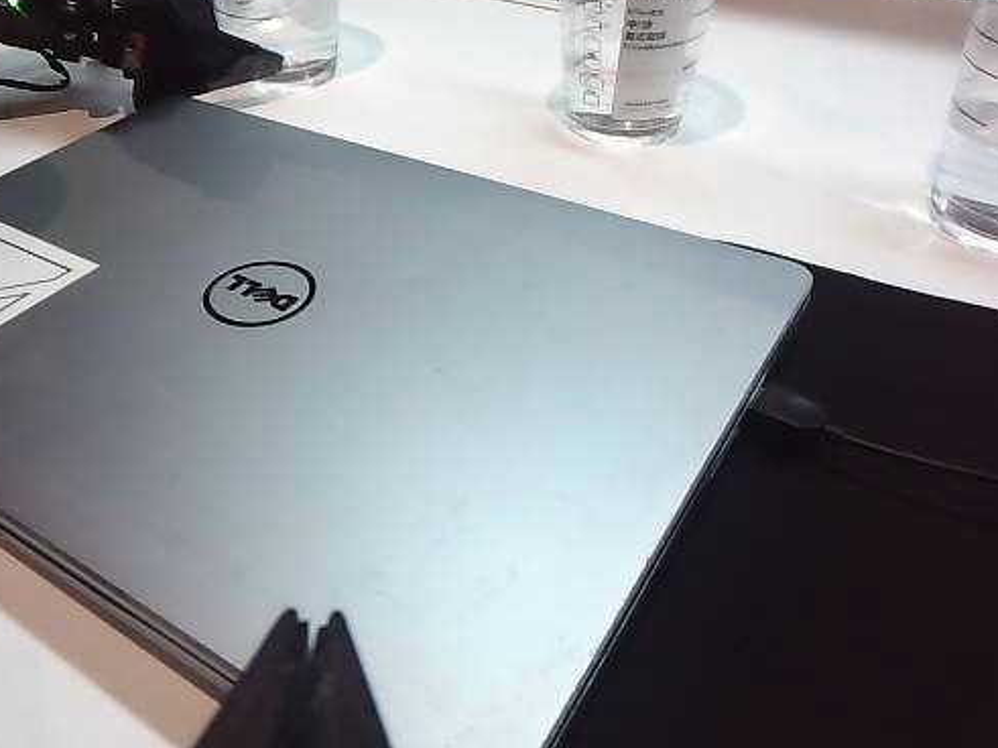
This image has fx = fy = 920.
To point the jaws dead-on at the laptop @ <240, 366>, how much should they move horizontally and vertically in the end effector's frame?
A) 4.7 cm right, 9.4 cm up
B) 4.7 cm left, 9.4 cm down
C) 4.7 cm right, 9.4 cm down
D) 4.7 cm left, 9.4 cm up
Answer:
B
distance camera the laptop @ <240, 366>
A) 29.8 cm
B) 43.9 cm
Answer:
A
